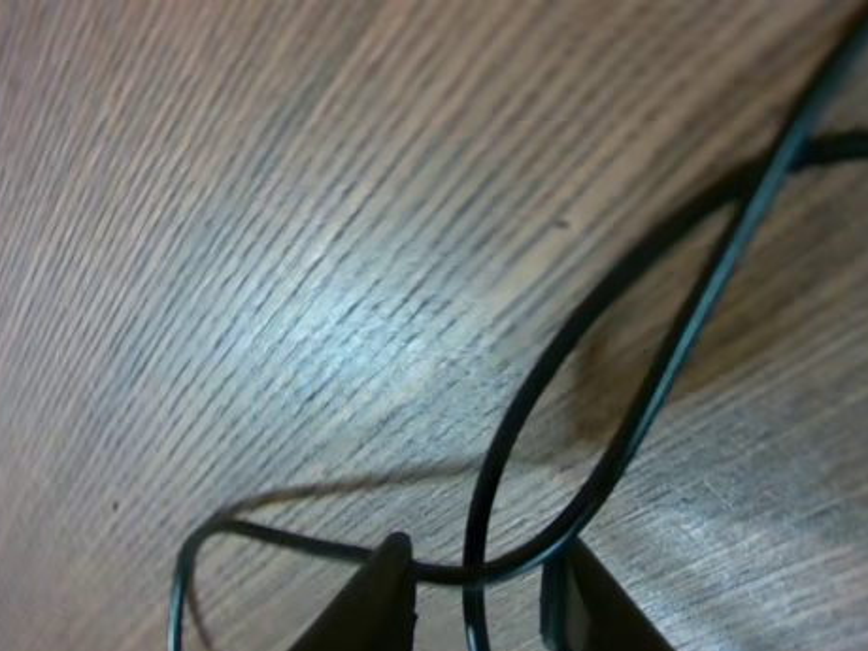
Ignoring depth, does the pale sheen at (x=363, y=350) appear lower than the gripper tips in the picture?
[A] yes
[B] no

B

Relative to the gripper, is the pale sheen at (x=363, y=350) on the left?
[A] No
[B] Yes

B

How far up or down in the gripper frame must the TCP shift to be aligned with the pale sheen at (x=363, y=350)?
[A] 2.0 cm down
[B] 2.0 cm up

B

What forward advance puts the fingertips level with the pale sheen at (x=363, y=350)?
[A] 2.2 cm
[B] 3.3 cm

B

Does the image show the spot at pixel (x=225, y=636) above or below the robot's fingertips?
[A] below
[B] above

A

